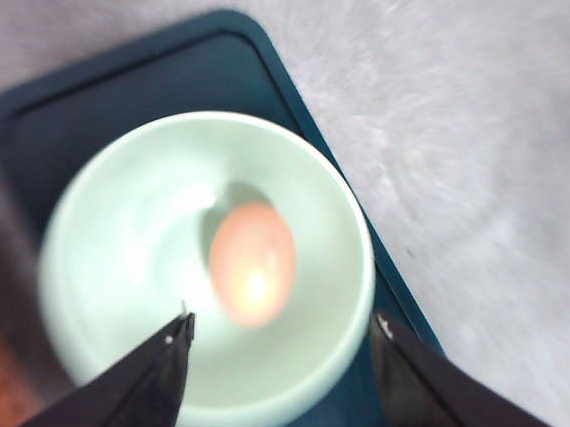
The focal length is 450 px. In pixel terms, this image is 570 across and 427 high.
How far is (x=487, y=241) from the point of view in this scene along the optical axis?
0.300 metres

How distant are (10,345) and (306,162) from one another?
170 millimetres

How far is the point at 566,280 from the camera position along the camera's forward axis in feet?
1.019

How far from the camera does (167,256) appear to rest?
244 mm

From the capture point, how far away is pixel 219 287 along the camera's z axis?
0.770 ft

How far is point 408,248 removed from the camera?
0.939ft

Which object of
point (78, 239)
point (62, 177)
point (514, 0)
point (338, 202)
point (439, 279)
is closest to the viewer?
point (78, 239)

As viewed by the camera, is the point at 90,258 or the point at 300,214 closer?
the point at 90,258

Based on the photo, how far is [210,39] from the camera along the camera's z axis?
26.8 centimetres

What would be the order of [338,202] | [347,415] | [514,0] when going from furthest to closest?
[514,0] → [347,415] → [338,202]

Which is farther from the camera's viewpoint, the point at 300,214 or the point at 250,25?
the point at 250,25

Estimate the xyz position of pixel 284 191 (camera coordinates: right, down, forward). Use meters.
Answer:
(0.000, -0.011, 0.234)

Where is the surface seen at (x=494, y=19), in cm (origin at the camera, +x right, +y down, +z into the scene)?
(14.9, -13.8, 32.5)

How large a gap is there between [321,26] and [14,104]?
0.600 ft

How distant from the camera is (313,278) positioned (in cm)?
23.3

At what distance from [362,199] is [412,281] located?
60 millimetres

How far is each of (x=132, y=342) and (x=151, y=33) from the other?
168mm

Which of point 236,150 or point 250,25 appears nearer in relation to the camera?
point 236,150

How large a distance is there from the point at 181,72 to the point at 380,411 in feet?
0.746

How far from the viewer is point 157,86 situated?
0.847ft

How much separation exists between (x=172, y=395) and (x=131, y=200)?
0.417 feet

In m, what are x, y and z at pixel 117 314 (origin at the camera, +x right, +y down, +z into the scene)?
(-0.076, 0.046, 0.206)

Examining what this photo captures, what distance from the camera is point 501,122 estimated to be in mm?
315
